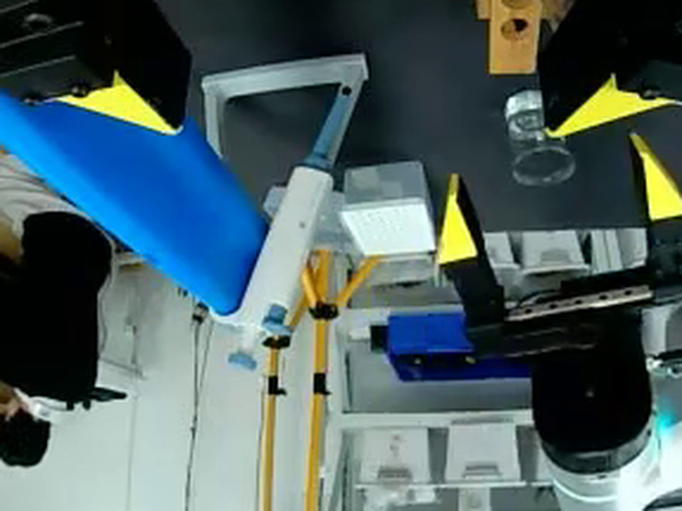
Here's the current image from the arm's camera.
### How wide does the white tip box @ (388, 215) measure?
approximately 11.0 cm

